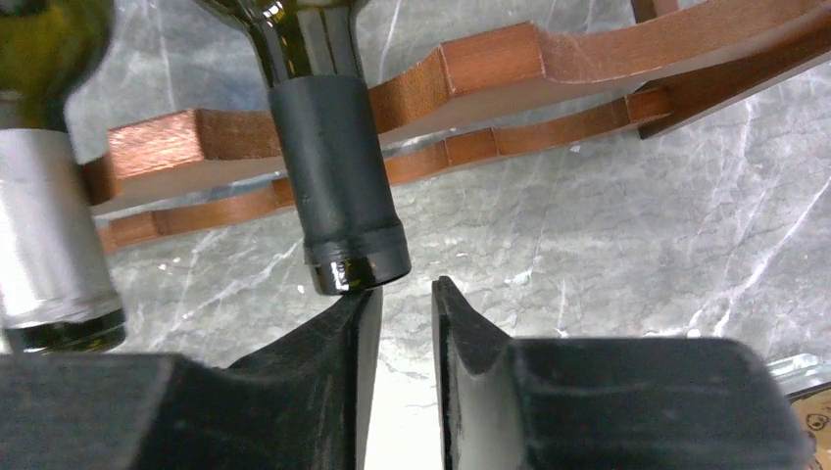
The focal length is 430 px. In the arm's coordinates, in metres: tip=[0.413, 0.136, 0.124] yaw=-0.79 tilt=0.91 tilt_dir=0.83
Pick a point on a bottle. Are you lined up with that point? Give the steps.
Bottle: pixel (62, 312)
Where the gripper would land if lowered straight down: (427, 269)
Gap right in the image ≈ -0.096 m
Gap up in the image ≈ -0.005 m
Image right, in the arm's axes = (cos(yaw), sin(yaw)) = (cos(-0.79), sin(-0.79)) = (0.704, -0.710)
Image up, in the arm's axes = (-sin(yaw), cos(yaw)) = (0.710, 0.704)
Move = gap right × image right + gap up × image up = -0.096 × (0.704, -0.710) + (-0.005) × (0.710, 0.704) = (-0.071, 0.065) m
New position = tip + move = (0.413, 0.136) + (-0.071, 0.065) = (0.342, 0.201) m
Length of the move = √((-0.071)² + 0.065²) = 0.096 m
Lined up (within 0.02 m)? 0.096 ≥ 0.02, so no
